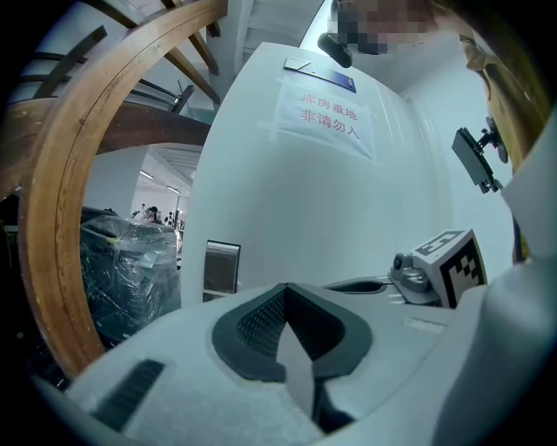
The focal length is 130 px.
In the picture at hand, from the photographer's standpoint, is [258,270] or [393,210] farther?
[393,210]

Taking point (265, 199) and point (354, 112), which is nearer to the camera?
point (265, 199)

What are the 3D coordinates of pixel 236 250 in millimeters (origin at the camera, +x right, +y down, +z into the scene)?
(-84, 56, 247)

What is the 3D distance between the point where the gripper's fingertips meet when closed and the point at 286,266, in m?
0.157

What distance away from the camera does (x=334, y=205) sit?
0.284 metres

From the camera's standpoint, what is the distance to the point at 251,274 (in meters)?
0.251

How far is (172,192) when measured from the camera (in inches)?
114.69

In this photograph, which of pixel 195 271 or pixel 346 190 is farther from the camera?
pixel 346 190

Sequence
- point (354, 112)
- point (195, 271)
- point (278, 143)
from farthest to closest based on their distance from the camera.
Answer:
1. point (354, 112)
2. point (278, 143)
3. point (195, 271)

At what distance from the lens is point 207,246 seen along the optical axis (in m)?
0.238

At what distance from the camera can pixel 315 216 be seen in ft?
0.906

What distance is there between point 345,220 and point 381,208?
13.5cm

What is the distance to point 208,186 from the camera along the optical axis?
0.245 metres

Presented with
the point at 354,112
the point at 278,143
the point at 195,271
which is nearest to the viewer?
the point at 195,271

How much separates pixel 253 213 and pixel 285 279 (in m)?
0.150

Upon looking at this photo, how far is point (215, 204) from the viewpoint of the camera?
0.246 meters

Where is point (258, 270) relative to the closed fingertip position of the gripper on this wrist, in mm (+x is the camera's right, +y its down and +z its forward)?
(-49, 45, 144)

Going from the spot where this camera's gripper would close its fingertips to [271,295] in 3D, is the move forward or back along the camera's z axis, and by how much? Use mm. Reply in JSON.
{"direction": "back", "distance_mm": 22}

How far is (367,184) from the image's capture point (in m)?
0.303

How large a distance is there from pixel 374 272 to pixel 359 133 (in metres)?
0.398

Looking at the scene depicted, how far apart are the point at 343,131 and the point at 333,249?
0.317 m

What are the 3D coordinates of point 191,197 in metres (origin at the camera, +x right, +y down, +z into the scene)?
(-0.182, -0.051, 0.239)

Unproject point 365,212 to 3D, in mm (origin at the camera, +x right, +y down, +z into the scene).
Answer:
(220, -23, 298)

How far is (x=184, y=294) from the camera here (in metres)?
0.224

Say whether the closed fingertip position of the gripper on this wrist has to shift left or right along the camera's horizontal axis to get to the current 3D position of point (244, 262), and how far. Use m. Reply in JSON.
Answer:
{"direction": "left", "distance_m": 0.076}

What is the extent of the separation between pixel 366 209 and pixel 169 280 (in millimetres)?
1212

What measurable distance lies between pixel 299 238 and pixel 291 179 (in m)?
0.125
